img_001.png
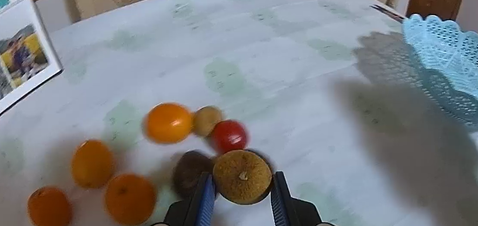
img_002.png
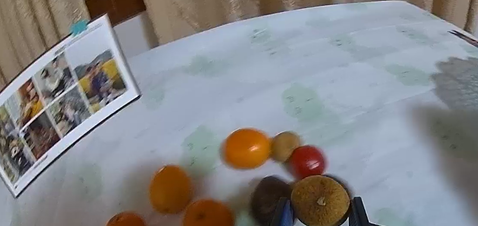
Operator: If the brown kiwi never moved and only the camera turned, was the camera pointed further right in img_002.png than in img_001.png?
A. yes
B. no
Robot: B. no
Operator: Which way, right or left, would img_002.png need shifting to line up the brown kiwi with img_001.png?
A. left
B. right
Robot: A. left
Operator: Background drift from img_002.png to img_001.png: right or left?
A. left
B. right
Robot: A. left
